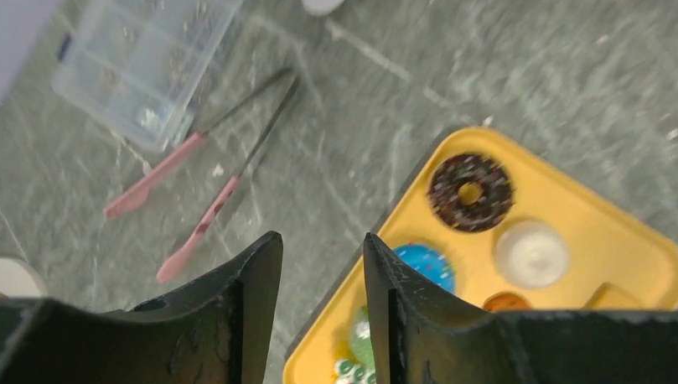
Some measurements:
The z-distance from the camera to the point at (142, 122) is 33.9 centimetres.
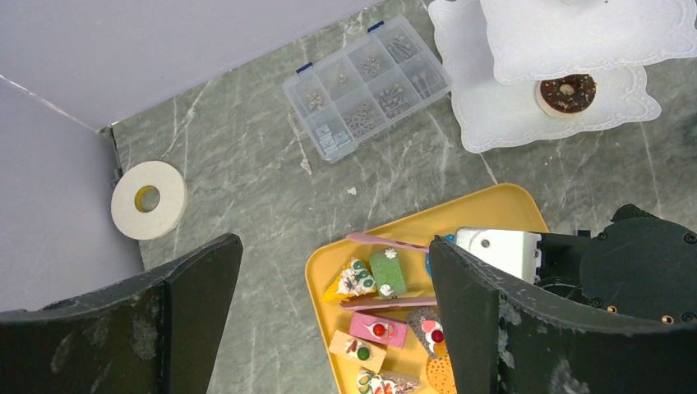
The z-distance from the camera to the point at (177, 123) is 56.4 centimetres.
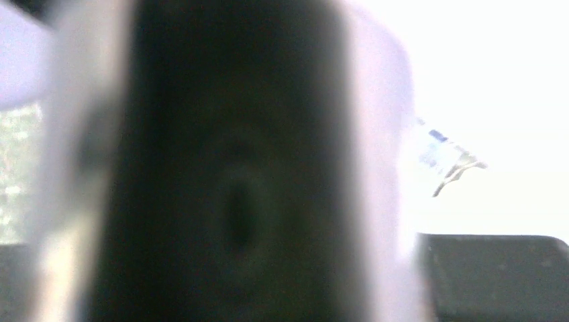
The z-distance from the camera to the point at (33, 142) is 40.4 centimetres.
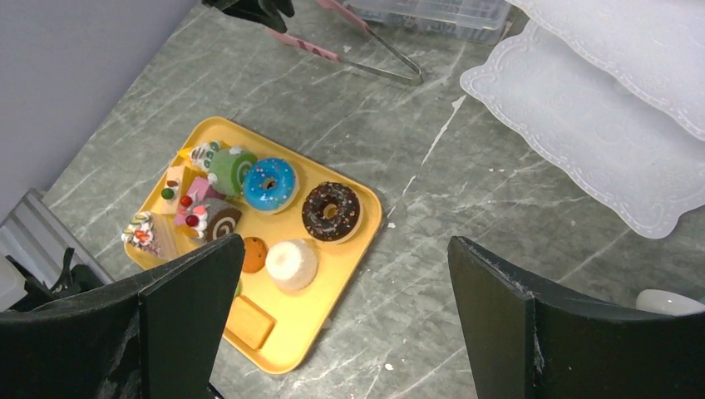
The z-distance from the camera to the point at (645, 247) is 32.4 centimetres.
